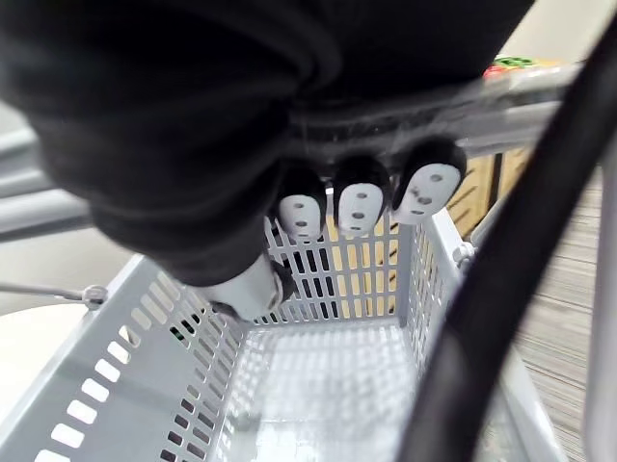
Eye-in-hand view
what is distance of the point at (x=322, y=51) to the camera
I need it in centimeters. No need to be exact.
Relative to the camera, the point at (x=322, y=51) sits at a depth of 6 cm.
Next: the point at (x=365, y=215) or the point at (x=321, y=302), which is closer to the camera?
Between the point at (x=365, y=215) and the point at (x=321, y=302), the one more in the foreground is the point at (x=365, y=215).
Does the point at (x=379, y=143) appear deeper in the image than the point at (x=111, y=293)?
no
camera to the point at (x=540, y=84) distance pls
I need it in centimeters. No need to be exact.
Seen from the camera, the point at (x=540, y=84) lies at a depth of 7 cm.
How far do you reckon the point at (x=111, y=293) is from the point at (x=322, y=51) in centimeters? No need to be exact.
Measured in 3D, the distance from the point at (x=111, y=293) to the point at (x=322, y=51) is 23 cm.
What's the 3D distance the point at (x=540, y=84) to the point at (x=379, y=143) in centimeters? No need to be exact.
The segment joining the point at (x=540, y=84) and the point at (x=379, y=143) has a length of 4 cm.
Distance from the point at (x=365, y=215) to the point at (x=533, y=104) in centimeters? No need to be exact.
The actual distance between the point at (x=533, y=104) and the point at (x=365, y=215) is close to 5 cm.
